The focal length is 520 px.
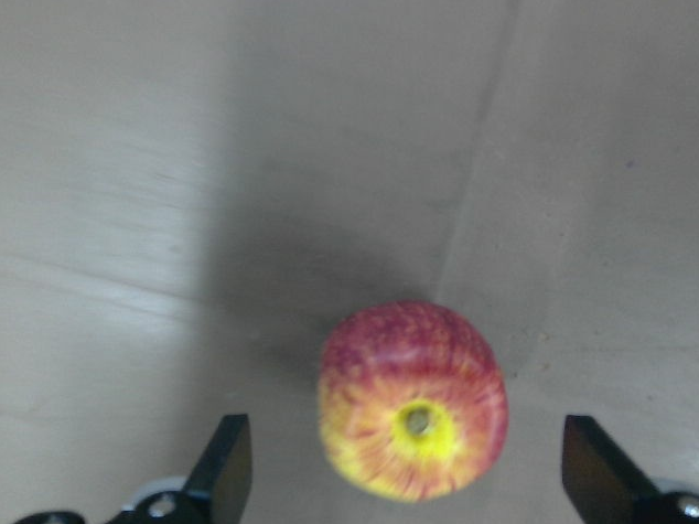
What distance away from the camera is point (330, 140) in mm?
208

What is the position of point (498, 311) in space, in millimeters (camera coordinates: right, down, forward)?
(64, 21, 219)

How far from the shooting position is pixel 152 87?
20.5 centimetres

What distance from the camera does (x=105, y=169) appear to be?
0.213 meters

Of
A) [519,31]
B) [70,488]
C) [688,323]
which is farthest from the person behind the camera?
[70,488]

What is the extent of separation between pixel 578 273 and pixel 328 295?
106mm

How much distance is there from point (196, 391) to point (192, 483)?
125 mm

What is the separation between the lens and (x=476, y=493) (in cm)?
23.7

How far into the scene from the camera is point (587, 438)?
0.126 metres

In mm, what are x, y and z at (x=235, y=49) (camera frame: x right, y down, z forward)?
(-44, -83, 201)

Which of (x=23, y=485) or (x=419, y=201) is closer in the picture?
(x=419, y=201)

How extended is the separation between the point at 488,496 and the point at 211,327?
0.149m

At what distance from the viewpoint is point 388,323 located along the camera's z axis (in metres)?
0.173

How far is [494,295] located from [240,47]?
0.143 metres

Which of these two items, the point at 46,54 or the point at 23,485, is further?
the point at 23,485

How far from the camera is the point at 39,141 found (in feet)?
0.692

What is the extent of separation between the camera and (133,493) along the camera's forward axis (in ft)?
0.794

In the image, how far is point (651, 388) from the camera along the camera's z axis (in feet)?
0.736

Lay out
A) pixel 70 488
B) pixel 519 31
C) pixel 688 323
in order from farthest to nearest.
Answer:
pixel 70 488 > pixel 688 323 > pixel 519 31

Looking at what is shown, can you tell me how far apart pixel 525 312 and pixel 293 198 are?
10.9 centimetres

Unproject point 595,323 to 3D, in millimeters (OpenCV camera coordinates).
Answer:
(106, 27, 219)

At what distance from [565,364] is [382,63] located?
149mm
